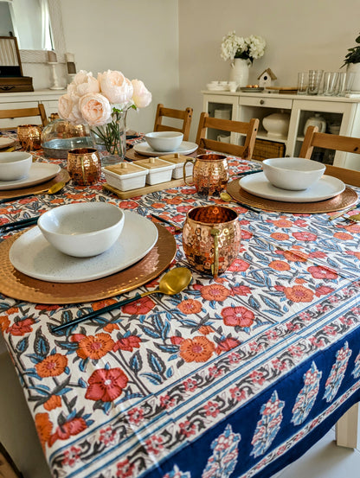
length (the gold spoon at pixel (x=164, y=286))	234mm
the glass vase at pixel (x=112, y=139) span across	103mm
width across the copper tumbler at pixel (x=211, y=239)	93mm
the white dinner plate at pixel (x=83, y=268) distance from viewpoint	738mm
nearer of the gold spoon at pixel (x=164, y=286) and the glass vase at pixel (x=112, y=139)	the gold spoon
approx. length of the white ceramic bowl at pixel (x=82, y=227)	147mm
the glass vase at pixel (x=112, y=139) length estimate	170mm
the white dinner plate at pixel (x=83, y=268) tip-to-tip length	242mm
